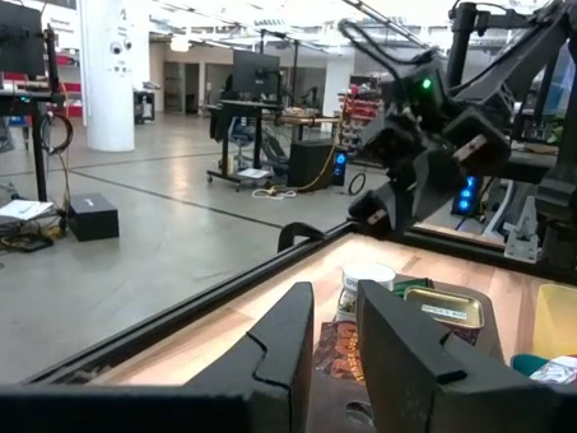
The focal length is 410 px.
1. is the spot at [403, 110] further away than 0.3 meters from cam
yes
2. distance camera the spot at [9, 219]
Give it in meters. Tell me briefly.
It's roughly 2.74 meters from the lens.
3. The spot at [499, 266] — depth? Give it in meters. Tell me briefly.
The camera is 0.69 meters from the spot at [499, 266].
4. the depth at the spot at [18, 282]? Give it in meters. Tell me briefly.
Roughly 2.27 meters.
5. Please determine how far apart the spot at [9, 219] and the spot at [18, 282] are. Give it in meters. Tell me briefly.
Approximately 0.69 meters.
